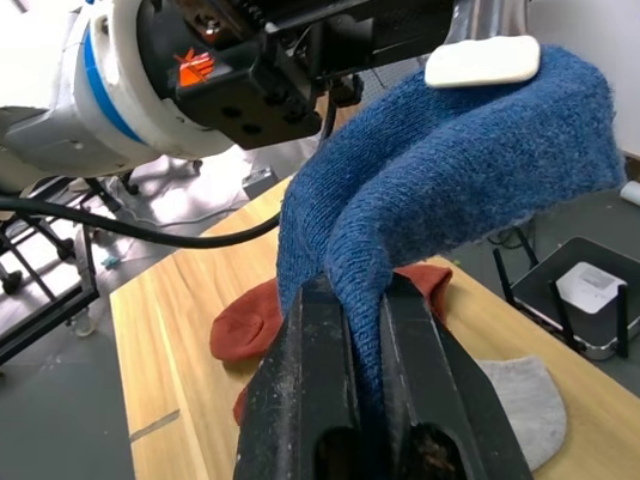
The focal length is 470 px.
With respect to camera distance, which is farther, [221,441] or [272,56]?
[221,441]

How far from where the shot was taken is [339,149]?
0.10m

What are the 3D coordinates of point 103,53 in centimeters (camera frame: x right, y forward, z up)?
(-6.5, 13.6, 5.6)

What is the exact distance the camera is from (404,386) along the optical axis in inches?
2.44

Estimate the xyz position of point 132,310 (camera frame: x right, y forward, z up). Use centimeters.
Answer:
(-20.9, 51.1, -7.8)

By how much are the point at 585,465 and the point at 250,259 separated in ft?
1.11

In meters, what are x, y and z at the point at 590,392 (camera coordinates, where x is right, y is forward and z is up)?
(0.149, 0.259, -0.084)

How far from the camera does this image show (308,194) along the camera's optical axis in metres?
0.10

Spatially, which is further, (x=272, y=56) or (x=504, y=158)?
(x=272, y=56)

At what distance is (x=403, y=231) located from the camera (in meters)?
0.08

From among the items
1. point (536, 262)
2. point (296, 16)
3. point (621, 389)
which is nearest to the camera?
point (296, 16)

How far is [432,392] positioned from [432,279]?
29.1 cm

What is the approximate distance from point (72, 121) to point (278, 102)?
0.08 m

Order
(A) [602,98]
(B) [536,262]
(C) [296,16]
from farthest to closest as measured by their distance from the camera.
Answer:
(B) [536,262] → (C) [296,16] → (A) [602,98]

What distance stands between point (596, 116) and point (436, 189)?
0.03m

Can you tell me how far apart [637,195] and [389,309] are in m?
1.23

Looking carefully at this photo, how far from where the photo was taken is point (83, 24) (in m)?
0.15

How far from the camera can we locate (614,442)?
239 mm

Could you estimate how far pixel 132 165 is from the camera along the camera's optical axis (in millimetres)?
170

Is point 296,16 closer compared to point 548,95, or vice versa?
point 548,95

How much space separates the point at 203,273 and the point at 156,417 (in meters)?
0.17

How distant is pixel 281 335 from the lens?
7.3cm

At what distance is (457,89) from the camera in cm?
9.5
